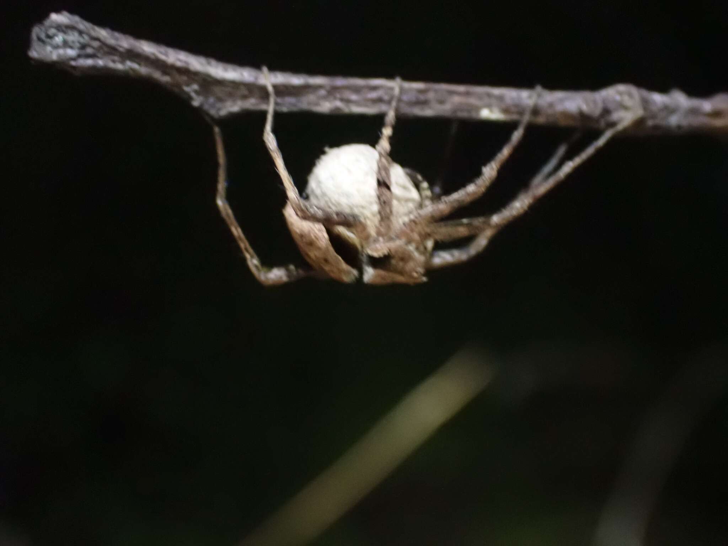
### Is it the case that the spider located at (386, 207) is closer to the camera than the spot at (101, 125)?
Yes

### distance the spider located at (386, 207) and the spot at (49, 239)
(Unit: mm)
56

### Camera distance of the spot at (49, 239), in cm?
14.3

